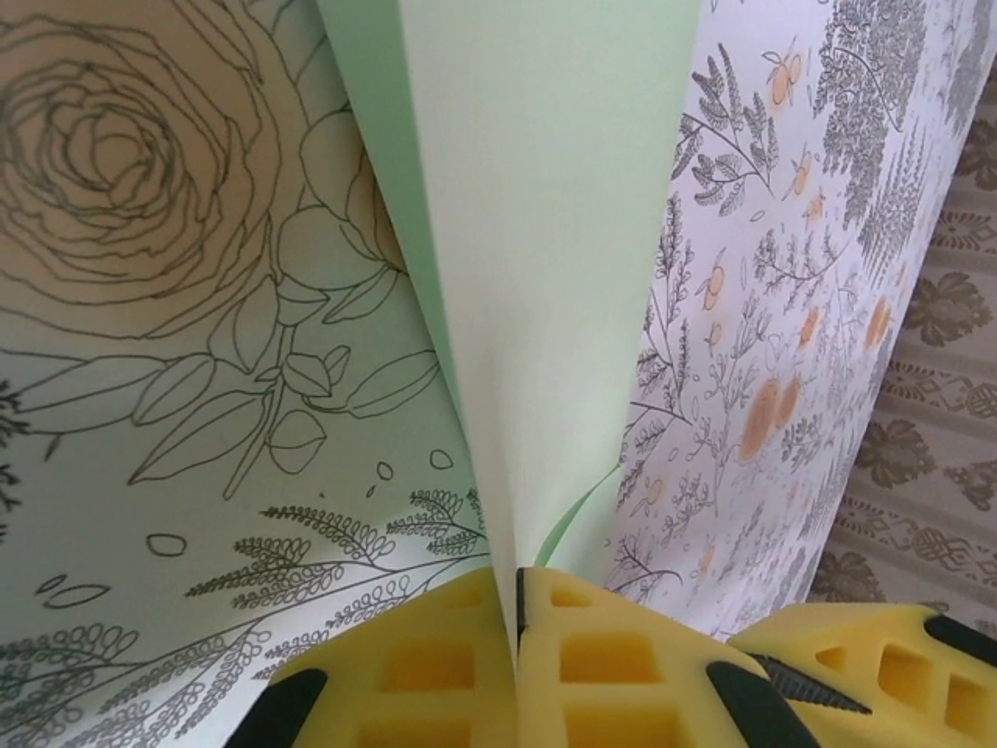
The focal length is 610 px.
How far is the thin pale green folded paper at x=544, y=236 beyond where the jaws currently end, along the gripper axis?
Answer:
~0.042 metres
